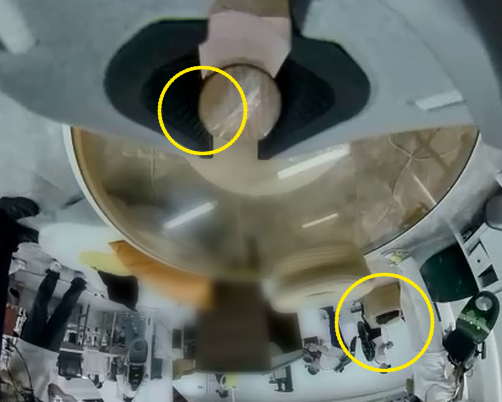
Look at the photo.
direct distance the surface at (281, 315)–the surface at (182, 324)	3.06 meters
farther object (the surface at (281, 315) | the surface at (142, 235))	the surface at (281, 315)
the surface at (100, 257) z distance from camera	0.70 meters
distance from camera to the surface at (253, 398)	3.14 meters
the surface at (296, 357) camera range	0.92 meters
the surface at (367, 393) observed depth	2.66 meters
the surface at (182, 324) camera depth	3.22 meters
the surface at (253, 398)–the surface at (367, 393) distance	3.11 meters
